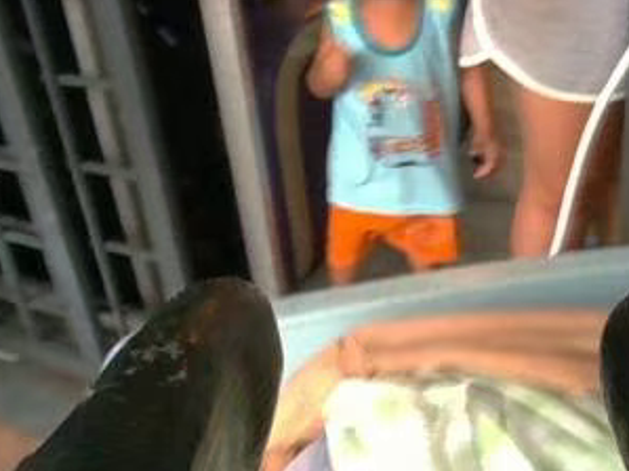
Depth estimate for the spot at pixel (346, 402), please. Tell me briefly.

In this image, the depth of the spot at pixel (346, 402) is roughly 1 foot.

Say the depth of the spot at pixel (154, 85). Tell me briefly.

The spot at pixel (154, 85) has a depth from the camera of 4 feet.

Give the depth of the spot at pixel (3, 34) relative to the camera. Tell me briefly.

From the viewpoint of this photo, the spot at pixel (3, 34) is 4 feet away.

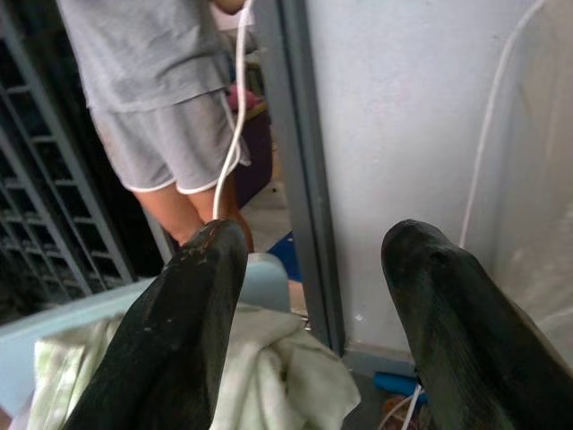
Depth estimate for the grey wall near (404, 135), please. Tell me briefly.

In this image, the depth of the grey wall near (404, 135) is roughly 2 feet.

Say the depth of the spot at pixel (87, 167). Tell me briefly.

The spot at pixel (87, 167) has a depth from the camera of 4 feet.

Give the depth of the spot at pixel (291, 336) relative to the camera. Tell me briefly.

From the viewpoint of this photo, the spot at pixel (291, 336) is 1 foot away.

